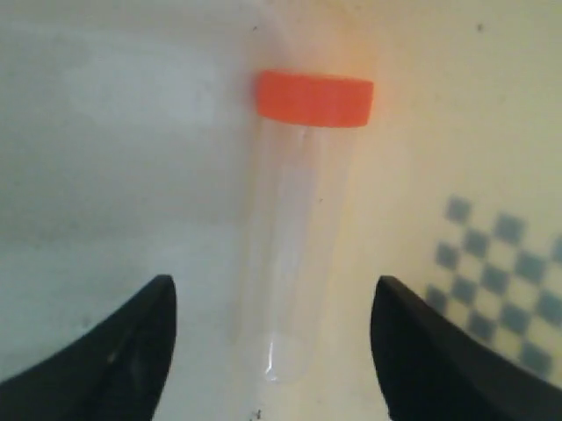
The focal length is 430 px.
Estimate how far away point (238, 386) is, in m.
0.172
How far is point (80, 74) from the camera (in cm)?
11.5
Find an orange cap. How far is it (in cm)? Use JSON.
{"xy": [293, 98], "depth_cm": 12.3}
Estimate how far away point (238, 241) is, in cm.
15.3
